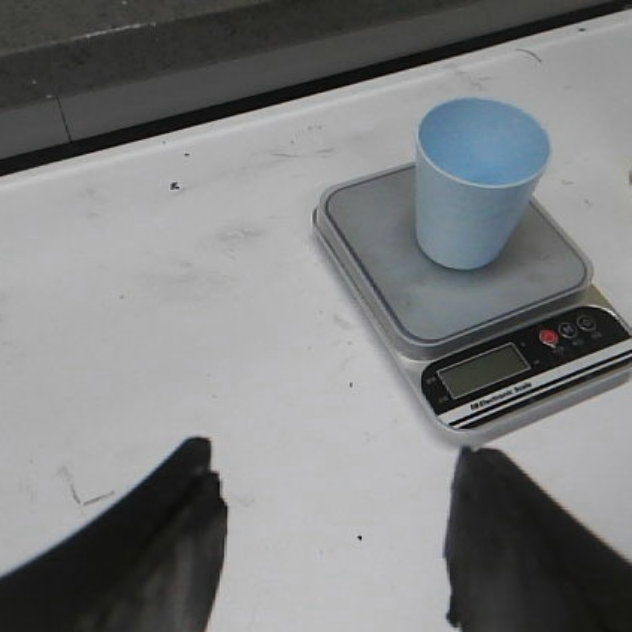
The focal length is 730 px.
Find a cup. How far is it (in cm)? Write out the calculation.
Location: (480, 148)
Endpoints: (476, 267), (485, 98)
Size in the image = √((485 − 476)² + (267 − 98)²) = 169 px
Physical size ≈ 9.9 cm
Distance from the camera = focal length × physical size / size in the image = 730 × 9.9 / 169 = 42.8 cm
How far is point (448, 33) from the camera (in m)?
0.657
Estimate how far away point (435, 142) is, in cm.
43.8
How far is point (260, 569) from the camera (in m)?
0.380
